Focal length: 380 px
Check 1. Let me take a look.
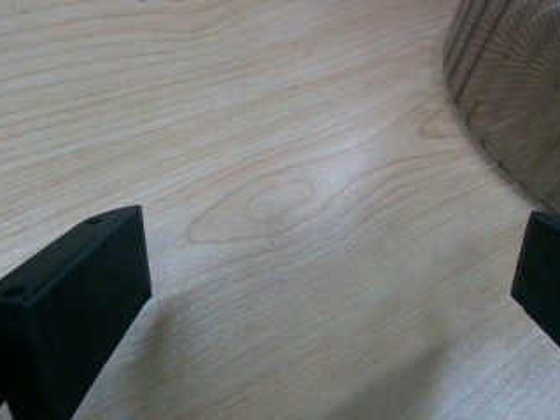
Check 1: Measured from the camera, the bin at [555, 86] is 11.5 cm away.
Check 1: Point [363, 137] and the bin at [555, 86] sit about 6.3 cm from each other.
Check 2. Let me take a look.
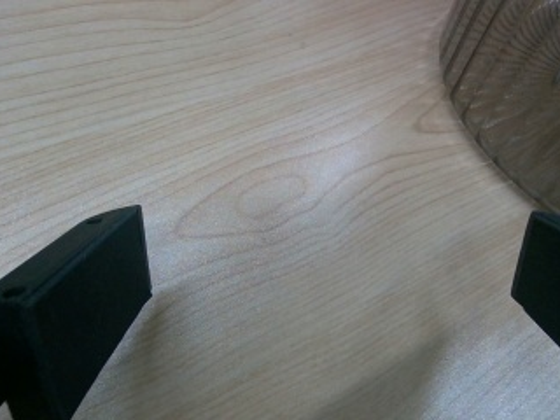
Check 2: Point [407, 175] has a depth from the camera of 13.3 cm.
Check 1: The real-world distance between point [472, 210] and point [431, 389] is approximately 6.3 cm.
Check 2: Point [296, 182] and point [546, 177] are 8.8 cm apart.
